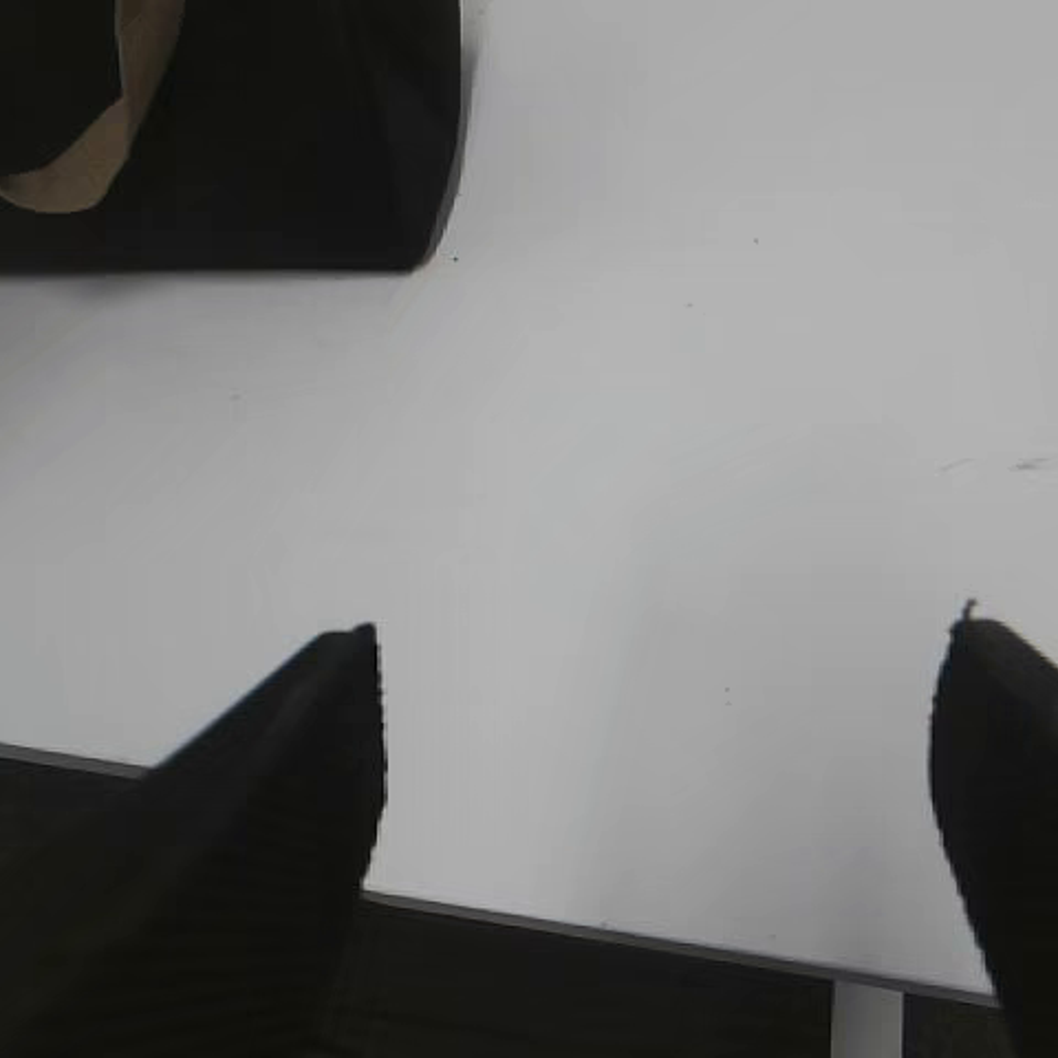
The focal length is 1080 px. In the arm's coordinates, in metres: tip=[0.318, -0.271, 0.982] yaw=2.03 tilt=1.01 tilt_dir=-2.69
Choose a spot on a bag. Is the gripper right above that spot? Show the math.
Bag: at (296, 142)
Going straight down, the gripper lands at: (639, 1014)
Error right in the picture ≈ -0.128 m
Error up in the picture ≈ 0.285 m
Picture right, in the arm's axes = (cos(yaw), sin(yaw)) = (cos(2.03), sin(2.03)) = (-0.443, 0.896)
Picture up, in the arm's axes = (-sin(yaw), cos(yaw)) = (-0.896, -0.443)
Move = error right × picture right + error up × picture up = -0.128 × (-0.443, 0.896) + 0.285 × (-0.896, -0.443) = (-0.199, -0.241) m
Target = tip + move = (0.318, -0.271) + (-0.199, -0.241) = (0.119, -0.512) m
Length of the move = √((-0.199)² + (-0.241)²) = 0.313 m
Lined up (within 0.02 m)? 0.313 ≥ 0.02, so no
